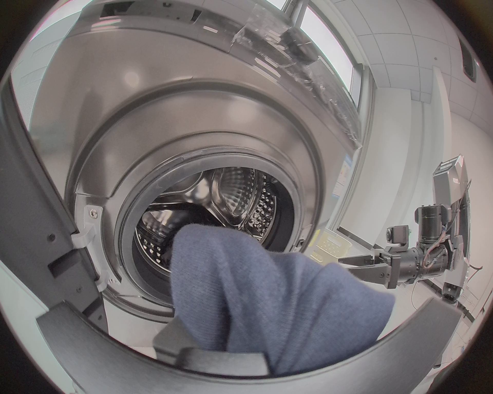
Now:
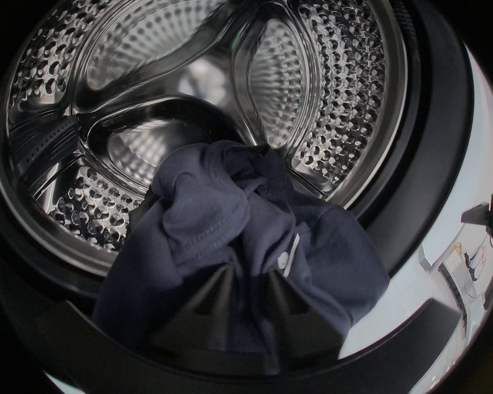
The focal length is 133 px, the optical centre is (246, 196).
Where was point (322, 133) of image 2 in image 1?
[261, 209]
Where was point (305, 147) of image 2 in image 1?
[252, 217]
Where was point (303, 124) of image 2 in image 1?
[251, 203]
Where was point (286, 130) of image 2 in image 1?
[242, 208]
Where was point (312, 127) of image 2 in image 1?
[256, 205]
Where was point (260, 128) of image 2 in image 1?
[226, 206]
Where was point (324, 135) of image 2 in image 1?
[261, 210]
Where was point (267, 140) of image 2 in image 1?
[230, 214]
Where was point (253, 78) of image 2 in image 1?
[220, 188]
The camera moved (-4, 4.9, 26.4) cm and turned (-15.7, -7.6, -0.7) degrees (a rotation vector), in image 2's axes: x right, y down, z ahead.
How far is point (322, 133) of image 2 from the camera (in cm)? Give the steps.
Same point in image 1: (261, 209)
Lens distortion: too large to triangulate
Depth ~ 25.5 cm
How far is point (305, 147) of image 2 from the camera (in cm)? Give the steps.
Same point in image 1: (252, 217)
Lens distortion: too large to triangulate
Depth ~ 29.2 cm
